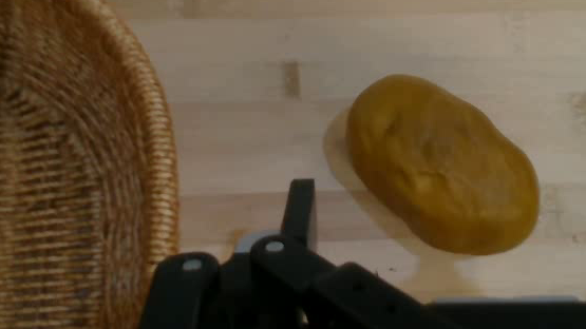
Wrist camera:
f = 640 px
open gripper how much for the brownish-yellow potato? 0.056 meters
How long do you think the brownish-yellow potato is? 0.091 meters
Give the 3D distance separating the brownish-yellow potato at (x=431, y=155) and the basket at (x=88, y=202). 0.160 meters
